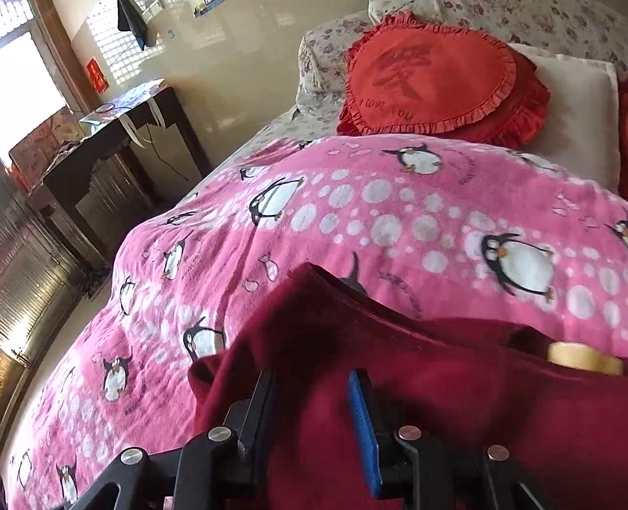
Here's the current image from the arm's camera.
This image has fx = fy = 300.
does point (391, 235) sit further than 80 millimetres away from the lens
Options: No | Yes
Yes
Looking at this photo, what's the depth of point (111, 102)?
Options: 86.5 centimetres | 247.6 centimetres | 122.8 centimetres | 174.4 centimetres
122.8 centimetres
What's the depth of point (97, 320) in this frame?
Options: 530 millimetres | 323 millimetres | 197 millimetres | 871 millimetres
323 millimetres
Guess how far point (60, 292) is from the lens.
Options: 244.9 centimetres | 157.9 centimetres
157.9 centimetres
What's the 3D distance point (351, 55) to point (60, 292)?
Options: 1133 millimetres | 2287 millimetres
2287 millimetres
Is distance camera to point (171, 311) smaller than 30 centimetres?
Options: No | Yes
Yes
